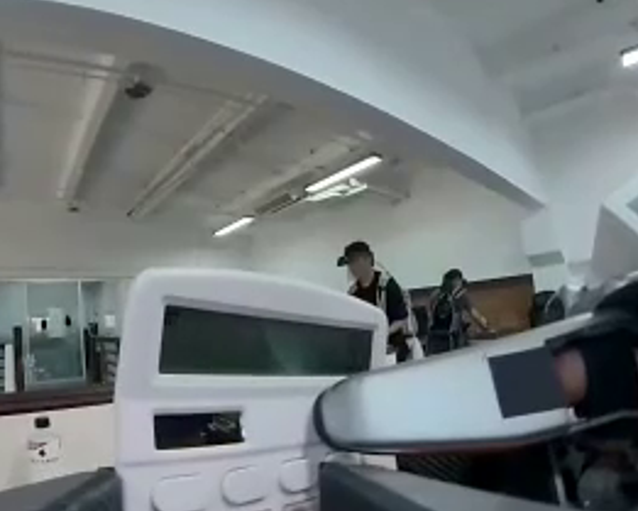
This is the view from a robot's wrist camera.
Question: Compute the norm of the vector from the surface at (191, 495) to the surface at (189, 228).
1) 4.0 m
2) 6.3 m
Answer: 2)

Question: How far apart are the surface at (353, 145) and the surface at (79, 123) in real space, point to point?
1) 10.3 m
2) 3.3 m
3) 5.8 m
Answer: 2)

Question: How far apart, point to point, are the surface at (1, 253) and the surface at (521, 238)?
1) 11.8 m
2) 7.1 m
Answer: 2)

